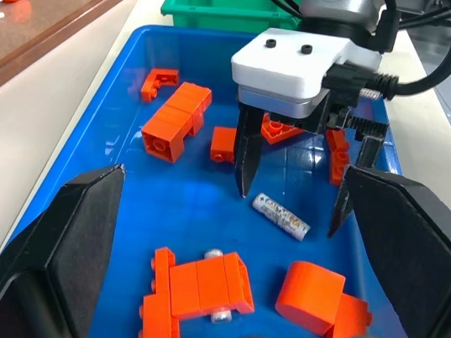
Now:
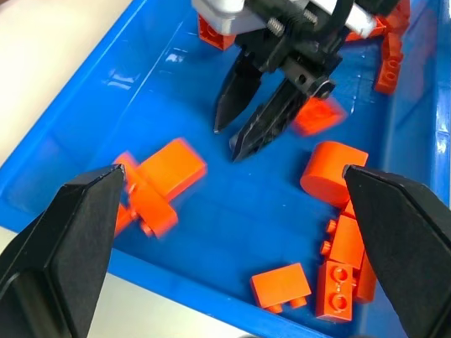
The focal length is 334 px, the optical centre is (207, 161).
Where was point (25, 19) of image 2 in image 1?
out of view
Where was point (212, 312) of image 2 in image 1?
out of view
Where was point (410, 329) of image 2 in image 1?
on the gripper
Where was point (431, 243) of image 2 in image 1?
on the gripper
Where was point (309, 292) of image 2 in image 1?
out of view
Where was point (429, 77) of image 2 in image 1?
hidden
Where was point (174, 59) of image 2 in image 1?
hidden
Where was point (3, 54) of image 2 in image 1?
out of view
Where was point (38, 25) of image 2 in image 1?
out of view
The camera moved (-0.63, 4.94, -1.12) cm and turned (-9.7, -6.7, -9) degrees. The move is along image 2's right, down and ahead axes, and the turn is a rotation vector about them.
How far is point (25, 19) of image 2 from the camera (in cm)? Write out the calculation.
Match in image 1: out of view, so can't triangulate
Depth by eye ≈ 31.8 cm
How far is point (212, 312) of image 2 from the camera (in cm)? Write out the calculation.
Match in image 1: out of view, so can't triangulate
Depth by eye ≈ 14.0 cm
